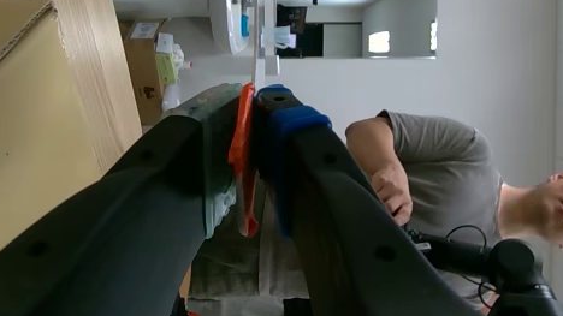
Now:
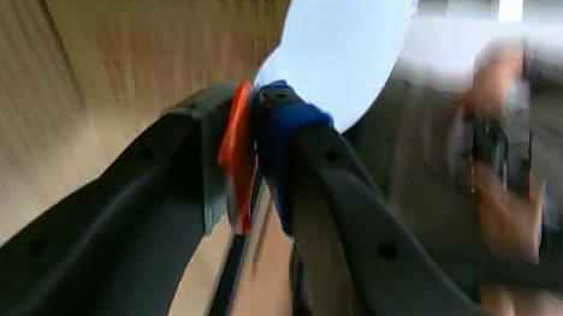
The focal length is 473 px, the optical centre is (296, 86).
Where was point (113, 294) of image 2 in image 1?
on the gripper
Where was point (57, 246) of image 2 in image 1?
on the gripper
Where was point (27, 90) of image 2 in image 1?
out of view
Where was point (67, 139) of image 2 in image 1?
out of view
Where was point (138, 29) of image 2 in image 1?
out of view
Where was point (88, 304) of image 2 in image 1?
on the gripper
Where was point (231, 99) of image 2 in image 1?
on the gripper
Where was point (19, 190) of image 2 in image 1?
out of view
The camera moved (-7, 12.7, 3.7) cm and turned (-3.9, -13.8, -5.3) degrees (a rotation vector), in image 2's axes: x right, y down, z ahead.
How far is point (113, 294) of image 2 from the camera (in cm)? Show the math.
Same point in image 1: it moves with the camera, so can't triangulate
Depth ≈ 6.8 cm
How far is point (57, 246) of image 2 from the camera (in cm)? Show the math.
Same point in image 1: it moves with the camera, so can't triangulate
Depth ≈ 6.2 cm
